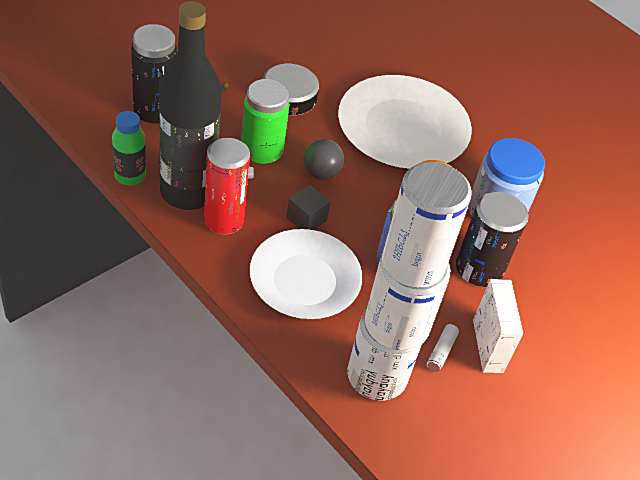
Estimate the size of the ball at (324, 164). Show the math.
Physical size ≈ 5.5 cm
Edges: (324, 139), (324, 179)
Size in the image = 179 - 139 = 40 px
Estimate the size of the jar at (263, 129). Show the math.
Physical size ≈ 11.9 cm
Edges: (261, 162), (268, 79)
Size in the image = sqrt((268 - 261)^2 + (162 - 79)^2) = 83 px
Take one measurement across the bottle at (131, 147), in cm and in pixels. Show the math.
Physical size ≈ 4.0 cm
Edges: (113, 148), (144, 147)
Size in the image = sqrt((144 - 113)^2 + (148 - 147)^2) = 31 px
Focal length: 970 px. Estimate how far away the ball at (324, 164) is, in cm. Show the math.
Distance from the camera = focal length * physical size / size in the image = 970 * 5.5 / 40 = 133.4 cm
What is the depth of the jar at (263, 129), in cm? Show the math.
Distance from the camera = focal length * physical size / size in the image = 970 * 11.9 / 83 = 139.1 cm
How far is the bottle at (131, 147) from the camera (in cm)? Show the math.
Distance from the camera = focal length * physical size / size in the image = 970 * 4.0 / 31 = 125.2 cm
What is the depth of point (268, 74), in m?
1.444
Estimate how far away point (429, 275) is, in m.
0.966
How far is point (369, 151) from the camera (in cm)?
139.6
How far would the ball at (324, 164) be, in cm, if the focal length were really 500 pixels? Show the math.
Distance from the camera = focal length * physical size / size in the image = 500 * 5.5 / 40 = 68.8 cm
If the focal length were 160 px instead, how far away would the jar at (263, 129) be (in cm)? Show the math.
Distance from the camera = focal length * physical size / size in the image = 160 * 11.9 / 83 = 22.9 cm
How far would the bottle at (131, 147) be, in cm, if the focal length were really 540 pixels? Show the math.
Distance from the camera = focal length * physical size / size in the image = 540 * 4.0 / 31 = 69.7 cm
